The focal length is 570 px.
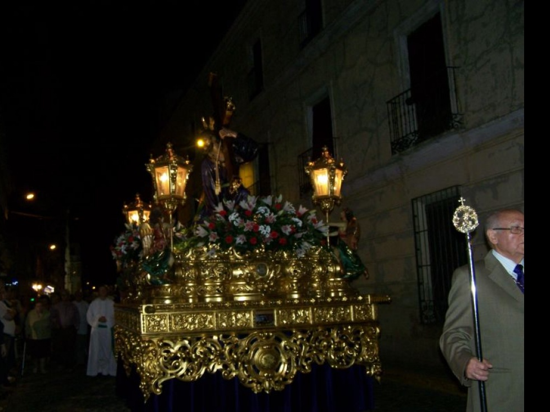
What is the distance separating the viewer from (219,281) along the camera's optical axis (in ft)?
17.7

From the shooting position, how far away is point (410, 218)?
9.86m

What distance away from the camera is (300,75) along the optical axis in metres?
13.9

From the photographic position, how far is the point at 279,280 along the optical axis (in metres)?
5.64

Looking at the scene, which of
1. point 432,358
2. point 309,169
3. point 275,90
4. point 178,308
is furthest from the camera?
point 275,90

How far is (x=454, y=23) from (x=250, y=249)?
5.56 metres

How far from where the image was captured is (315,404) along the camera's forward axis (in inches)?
215

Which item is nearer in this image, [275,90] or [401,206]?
[401,206]

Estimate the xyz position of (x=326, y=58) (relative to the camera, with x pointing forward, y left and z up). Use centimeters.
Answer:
(1268, -114, 327)

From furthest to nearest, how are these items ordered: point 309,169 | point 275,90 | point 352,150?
point 275,90, point 352,150, point 309,169

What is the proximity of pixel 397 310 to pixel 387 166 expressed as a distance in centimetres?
257

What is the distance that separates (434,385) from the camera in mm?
8283

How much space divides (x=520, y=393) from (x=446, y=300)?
21.2 ft

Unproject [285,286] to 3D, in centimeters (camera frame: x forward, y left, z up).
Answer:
(561, -10, -80)

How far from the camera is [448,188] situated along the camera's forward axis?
8863 millimetres

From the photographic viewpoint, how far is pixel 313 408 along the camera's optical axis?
5.45 metres

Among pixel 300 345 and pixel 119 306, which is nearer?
pixel 300 345

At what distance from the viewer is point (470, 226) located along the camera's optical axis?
3051mm

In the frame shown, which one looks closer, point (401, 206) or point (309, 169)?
point (309, 169)

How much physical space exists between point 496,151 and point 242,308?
464 cm

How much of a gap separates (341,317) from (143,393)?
6.50 feet

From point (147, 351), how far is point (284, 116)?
10569 millimetres

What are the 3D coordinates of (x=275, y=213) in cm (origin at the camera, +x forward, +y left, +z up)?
(578, 0, -7)
